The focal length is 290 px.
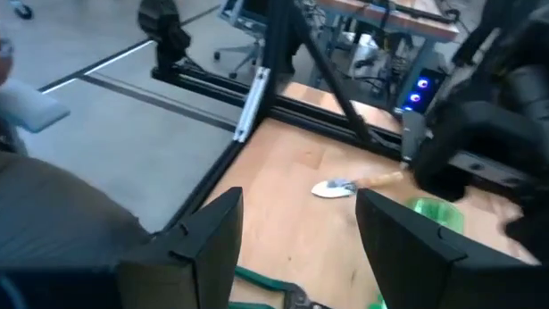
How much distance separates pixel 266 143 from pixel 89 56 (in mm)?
2440

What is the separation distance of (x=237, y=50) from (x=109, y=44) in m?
1.138

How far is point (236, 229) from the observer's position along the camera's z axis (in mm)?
92

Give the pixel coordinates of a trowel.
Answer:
(354, 184)

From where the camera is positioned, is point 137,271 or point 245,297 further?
point 245,297

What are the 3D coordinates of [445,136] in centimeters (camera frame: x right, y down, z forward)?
(9.5, -1.0, 16.0)

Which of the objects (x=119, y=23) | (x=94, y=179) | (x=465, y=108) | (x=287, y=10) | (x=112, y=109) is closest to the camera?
(x=465, y=108)

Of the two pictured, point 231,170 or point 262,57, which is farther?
point 262,57

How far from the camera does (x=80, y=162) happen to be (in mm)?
1523

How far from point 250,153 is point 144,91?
6.124 feet

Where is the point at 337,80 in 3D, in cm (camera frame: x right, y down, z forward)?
(11.8, -13.7, 53.8)

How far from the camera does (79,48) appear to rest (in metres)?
2.413

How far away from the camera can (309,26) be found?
501 mm

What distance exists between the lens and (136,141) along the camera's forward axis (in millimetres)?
1705

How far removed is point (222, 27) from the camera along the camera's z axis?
10.676 feet

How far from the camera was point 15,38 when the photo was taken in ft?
7.694

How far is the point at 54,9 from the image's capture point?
2864 millimetres

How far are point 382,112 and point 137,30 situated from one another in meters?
2.911
